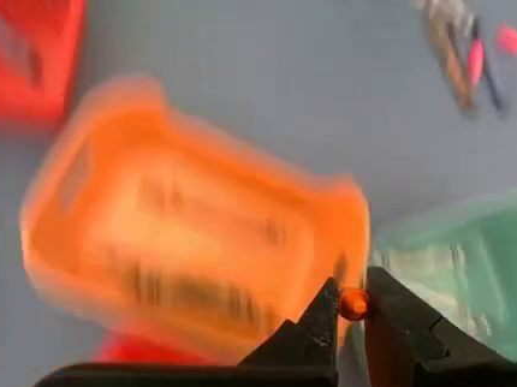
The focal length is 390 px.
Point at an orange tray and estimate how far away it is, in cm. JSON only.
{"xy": [189, 239], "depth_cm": 23.8}
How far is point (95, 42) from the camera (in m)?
0.244
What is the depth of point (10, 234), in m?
0.210
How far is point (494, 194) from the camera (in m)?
0.331
